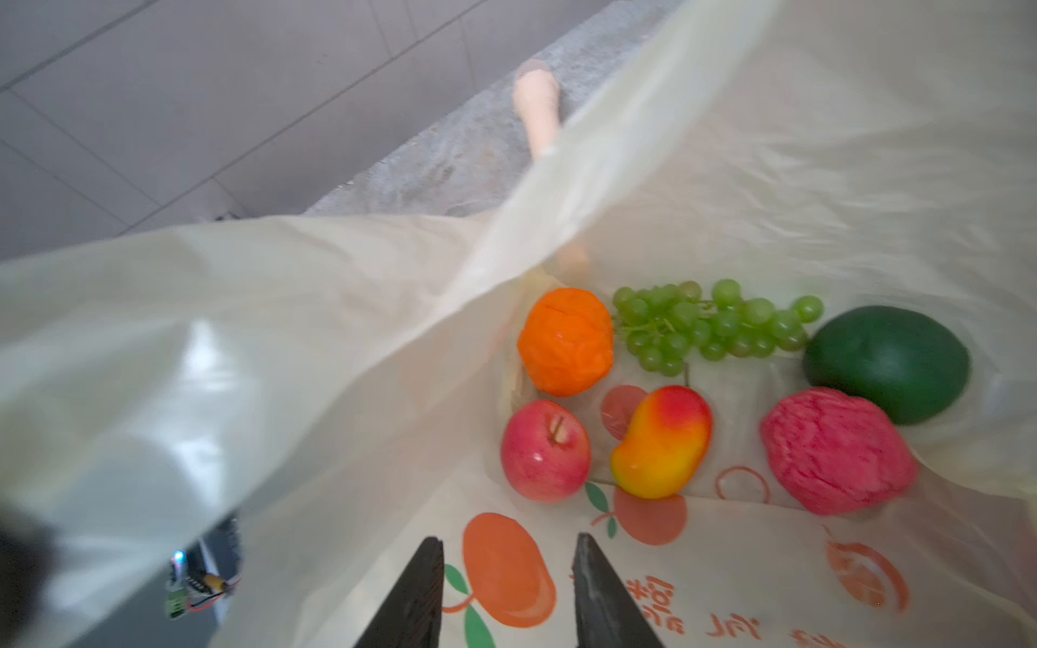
To put the red apple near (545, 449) where the dark green round fruit near (883, 354) is, should it go right or left in the photo?
Right.
Is the red apple too wide for the jaws at an opening of 3.4 cm? True or false?
True.
